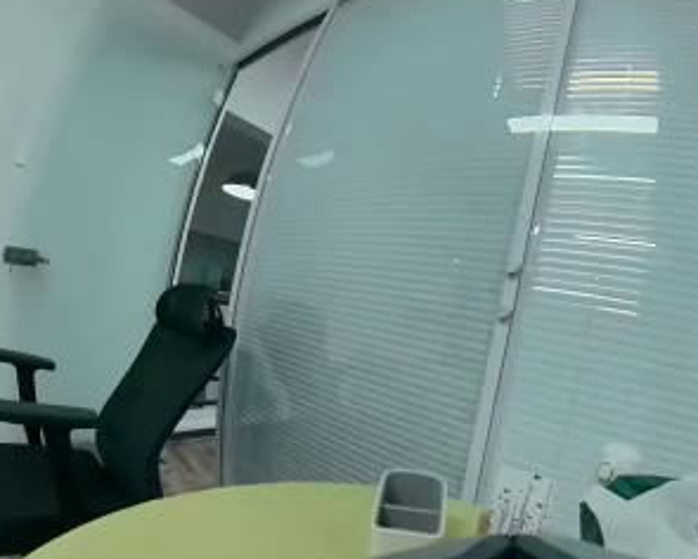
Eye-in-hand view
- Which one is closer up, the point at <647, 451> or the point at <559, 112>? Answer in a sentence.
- Looking at the point at <647, 451> and the point at <559, 112>, the camera sits closer to the point at <647, 451>.
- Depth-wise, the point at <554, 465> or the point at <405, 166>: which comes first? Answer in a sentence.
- Of the point at <554, 465> and the point at <405, 166>, nearest the camera position is the point at <554, 465>.
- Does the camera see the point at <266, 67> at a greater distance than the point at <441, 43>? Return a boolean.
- true
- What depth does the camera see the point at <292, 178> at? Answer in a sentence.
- From the viewpoint of this photo, the point at <292, 178> is 131.5 centimeters away.
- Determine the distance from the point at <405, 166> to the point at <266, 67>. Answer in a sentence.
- In the real scene, the point at <405, 166> and the point at <266, 67> are separated by 160.8 centimeters, point to point.
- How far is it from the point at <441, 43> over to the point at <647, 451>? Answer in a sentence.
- The distance from the point at <441, 43> to the point at <647, 451> is 120.6 centimeters.
